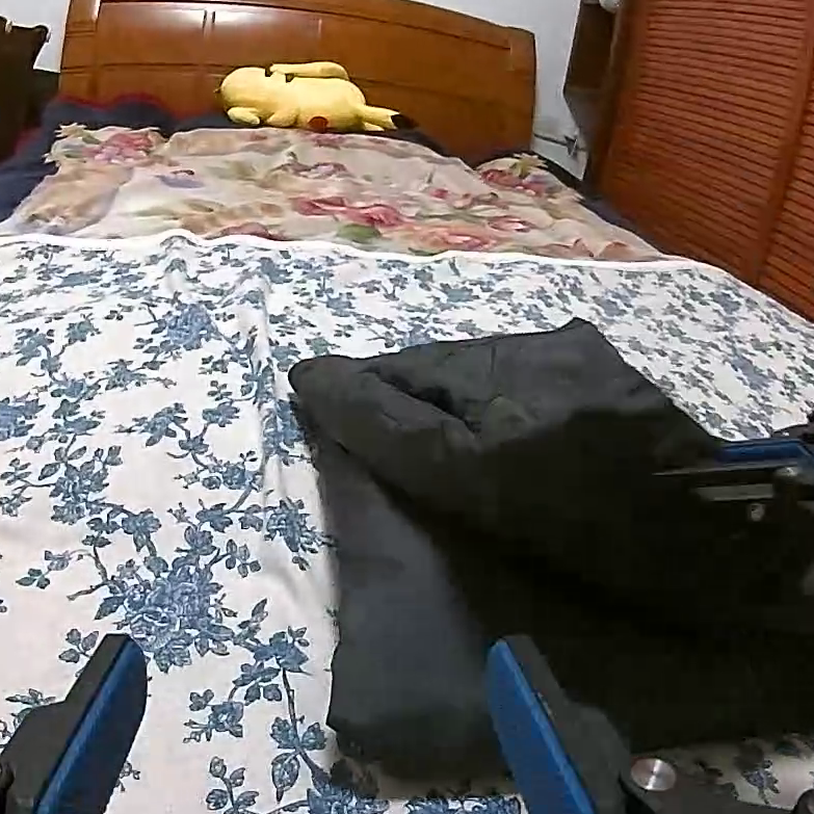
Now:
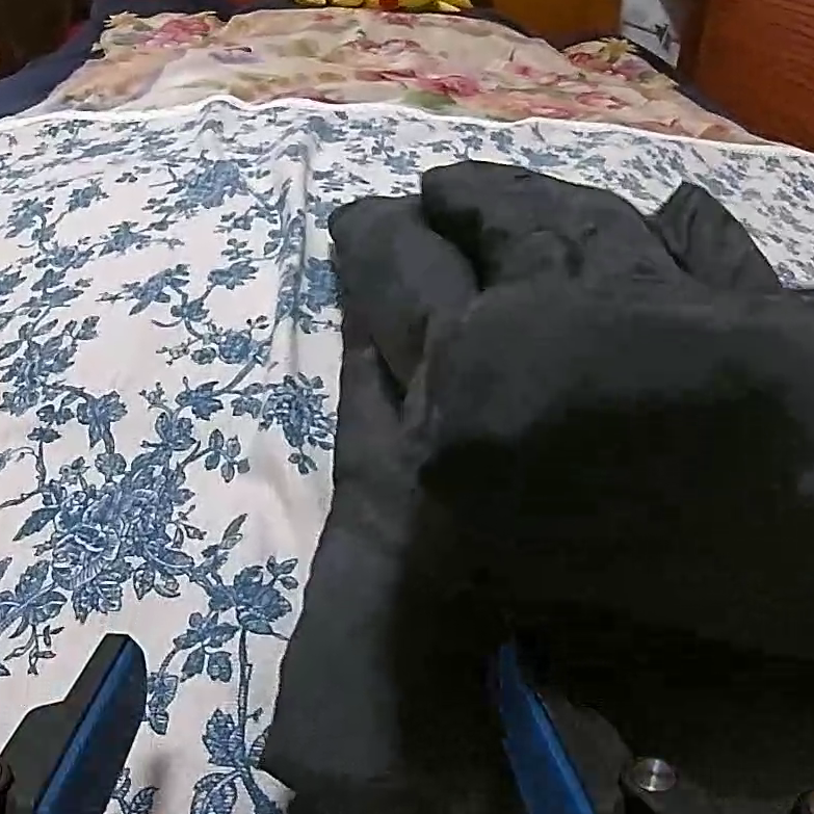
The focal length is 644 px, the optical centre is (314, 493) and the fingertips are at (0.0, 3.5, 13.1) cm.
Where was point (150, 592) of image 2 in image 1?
[208, 652]
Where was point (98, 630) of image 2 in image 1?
[177, 677]
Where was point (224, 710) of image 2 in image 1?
[281, 717]
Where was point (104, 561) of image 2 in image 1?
[171, 632]
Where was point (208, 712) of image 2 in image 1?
[271, 720]
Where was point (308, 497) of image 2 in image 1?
[308, 587]
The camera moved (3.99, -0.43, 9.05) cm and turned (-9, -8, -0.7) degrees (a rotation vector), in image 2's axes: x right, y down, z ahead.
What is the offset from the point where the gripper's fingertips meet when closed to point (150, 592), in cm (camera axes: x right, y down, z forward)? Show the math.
Same point in image 1: (208, 652)
Lens distortion: small
Corrected for the turn = (208, 652) rotated by (9, 8, 0.7) degrees = (299, 546)
Parallax in x = 299 - 150 = 149 px
Pixels from centre = 299 - 314 = -15 px
Depth = (focal length × move right - pixels from centre × move ahead) / parallax = (644 × 3.99 - (-15) × 9.05) / 149 = (2569.56 - (-135.75)) / 149 = 2705.31 / 149 = 18.2 cm
Right of the camera ≈ -4.8 cm
Down from the camera ≈ 2.9 cm
From the fingertips = (right, down, depth) - fingertips = (-4.8, 2.9, 18.2) - (0.0, 3.5, 13.1) = (-4.8, -0.6, 5.1) cm
Between the fingers? no
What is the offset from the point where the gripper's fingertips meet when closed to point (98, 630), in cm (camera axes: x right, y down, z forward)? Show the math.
Same point in image 1: (177, 677)
Lens distortion: small
Corrected for the turn = (177, 677) rotated by (9, 8, 0.7) degrees = (270, 568)
Parallax in x = 270 - 98 = 172 px
Pixels from centre = 270 - 314 = -44 px
Depth = (focal length × move right - pixels from centre × move ahead) / parallax = (644 × 3.99 - (-44) × 9.05) / 172 = (2569.56 - (-398.2)) / 172 = 2967.76 / 172 = 17.3 cm
Right of the camera ≈ -6.2 cm
Down from the camera ≈ 3.9 cm
From the fingertips = (right, down, depth) - fingertips = (-6.2, 3.9, 17.3) - (0.0, 3.5, 13.1) = (-6.2, 0.4, 4.2) cm
Between the fingers? no
